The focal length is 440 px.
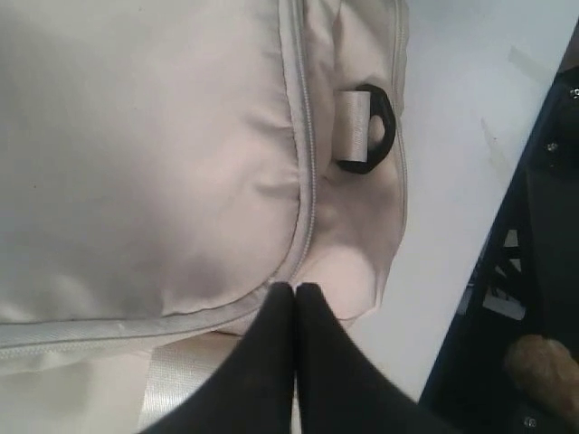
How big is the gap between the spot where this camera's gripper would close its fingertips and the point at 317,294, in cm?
1.5

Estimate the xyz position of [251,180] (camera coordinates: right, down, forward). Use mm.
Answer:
(-17, -8, 206)

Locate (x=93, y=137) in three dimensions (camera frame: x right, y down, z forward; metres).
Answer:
(-0.093, -0.028, 0.215)

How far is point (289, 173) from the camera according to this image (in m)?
0.20

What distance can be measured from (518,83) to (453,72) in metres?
0.07

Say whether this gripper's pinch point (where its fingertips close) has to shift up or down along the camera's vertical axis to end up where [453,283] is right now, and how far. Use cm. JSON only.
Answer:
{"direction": "down", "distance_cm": 4.0}

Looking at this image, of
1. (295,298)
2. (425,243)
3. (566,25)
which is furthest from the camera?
(566,25)

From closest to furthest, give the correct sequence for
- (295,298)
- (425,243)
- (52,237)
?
(295,298) → (52,237) → (425,243)

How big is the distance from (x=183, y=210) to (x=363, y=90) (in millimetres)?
110

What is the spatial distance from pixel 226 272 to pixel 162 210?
0.04 meters

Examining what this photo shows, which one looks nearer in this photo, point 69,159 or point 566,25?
point 69,159

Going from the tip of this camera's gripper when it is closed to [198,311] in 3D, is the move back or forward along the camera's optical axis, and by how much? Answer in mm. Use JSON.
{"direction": "forward", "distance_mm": 79}

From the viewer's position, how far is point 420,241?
0.38m

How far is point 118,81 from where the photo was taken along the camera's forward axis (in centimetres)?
22.0

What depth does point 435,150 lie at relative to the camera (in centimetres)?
40.5

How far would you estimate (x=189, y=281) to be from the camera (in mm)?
204

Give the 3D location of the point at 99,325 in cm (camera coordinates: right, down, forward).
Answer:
(-7.3, 5.0, 17.4)

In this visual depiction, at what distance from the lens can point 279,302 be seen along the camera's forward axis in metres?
0.10

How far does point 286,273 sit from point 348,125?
0.08 meters

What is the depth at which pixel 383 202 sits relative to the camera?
0.24 metres

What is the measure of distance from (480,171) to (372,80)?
22.2 cm

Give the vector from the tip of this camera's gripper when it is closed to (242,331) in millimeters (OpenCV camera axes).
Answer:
(-24, 31, 91)

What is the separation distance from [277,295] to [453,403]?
15.42 inches

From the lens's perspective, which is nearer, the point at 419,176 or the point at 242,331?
the point at 242,331

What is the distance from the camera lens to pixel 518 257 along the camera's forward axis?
45.9 centimetres

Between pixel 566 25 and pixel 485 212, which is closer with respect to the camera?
pixel 485 212

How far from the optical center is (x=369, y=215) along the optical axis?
230 mm
